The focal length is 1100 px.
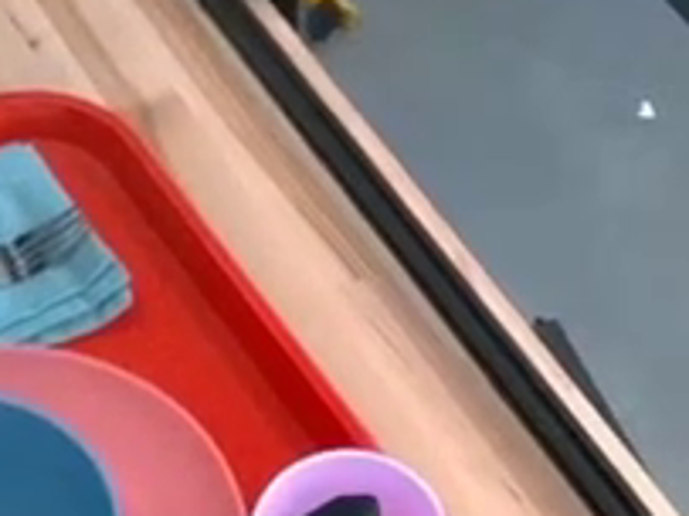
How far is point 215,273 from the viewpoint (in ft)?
2.122

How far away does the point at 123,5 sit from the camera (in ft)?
2.617

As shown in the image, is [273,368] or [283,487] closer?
[283,487]

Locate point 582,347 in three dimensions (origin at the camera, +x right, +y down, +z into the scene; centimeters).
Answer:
(37.2, 13.9, 168.8)

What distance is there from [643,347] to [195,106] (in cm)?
112.9

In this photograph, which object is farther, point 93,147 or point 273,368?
point 93,147

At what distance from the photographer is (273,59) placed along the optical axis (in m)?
0.768

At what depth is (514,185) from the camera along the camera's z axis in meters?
1.886

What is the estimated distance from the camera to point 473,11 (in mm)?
2153

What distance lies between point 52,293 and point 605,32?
172.0cm

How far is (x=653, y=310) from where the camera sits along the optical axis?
5.712 ft

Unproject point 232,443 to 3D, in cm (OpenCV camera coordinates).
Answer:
(-5.6, 9.8, 59.7)

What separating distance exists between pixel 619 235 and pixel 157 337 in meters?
1.330

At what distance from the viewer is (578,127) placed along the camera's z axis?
198.7 cm

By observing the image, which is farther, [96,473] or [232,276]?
[232,276]

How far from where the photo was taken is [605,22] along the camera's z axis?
2.169 meters

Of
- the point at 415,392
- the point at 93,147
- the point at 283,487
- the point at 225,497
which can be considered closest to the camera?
the point at 283,487

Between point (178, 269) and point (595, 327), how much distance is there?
1.165 metres

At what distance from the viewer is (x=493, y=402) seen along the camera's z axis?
62.8 cm

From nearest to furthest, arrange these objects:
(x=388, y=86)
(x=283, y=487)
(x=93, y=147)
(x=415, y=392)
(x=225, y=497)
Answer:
(x=283, y=487), (x=225, y=497), (x=415, y=392), (x=93, y=147), (x=388, y=86)

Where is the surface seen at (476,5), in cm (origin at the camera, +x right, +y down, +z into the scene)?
(26.3, -48.7, 216.8)

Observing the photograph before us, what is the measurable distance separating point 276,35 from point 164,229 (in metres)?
0.179

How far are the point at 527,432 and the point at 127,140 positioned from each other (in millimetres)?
295
